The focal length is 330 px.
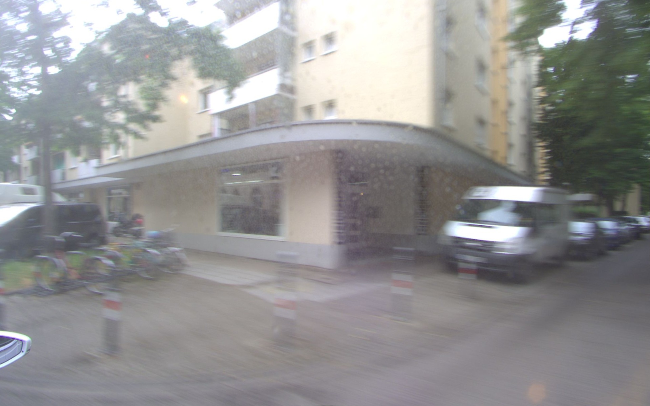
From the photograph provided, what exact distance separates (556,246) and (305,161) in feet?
24.1

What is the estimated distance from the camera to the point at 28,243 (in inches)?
384

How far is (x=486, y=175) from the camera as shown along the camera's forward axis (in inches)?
550

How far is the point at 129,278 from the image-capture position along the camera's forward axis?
288 inches

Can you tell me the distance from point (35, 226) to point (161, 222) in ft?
15.4

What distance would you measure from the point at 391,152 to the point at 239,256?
229 inches

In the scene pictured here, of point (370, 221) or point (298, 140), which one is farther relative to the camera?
point (370, 221)

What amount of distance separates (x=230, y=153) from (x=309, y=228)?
2967 millimetres

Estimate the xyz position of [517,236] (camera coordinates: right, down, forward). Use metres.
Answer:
(4.37, 0.59, 7.57)

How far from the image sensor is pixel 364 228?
13023mm

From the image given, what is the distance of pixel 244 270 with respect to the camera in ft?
27.2

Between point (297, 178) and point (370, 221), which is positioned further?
point (370, 221)

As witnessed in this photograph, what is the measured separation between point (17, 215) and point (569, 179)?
3265 centimetres

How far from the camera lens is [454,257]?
817 centimetres

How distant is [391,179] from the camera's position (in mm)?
12366

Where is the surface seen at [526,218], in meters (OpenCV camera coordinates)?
(5.45, 0.23, 9.00)

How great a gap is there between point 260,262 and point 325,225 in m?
2.40

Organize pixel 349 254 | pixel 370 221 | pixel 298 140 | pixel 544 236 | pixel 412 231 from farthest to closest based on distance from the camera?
pixel 370 221
pixel 412 231
pixel 349 254
pixel 544 236
pixel 298 140

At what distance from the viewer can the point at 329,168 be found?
8.57 metres

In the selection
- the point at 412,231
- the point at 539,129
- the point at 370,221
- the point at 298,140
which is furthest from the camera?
the point at 539,129

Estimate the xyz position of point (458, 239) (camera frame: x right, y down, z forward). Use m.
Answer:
(3.30, 0.71, 8.23)

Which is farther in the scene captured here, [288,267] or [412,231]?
[412,231]

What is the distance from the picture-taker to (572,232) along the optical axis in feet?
35.0
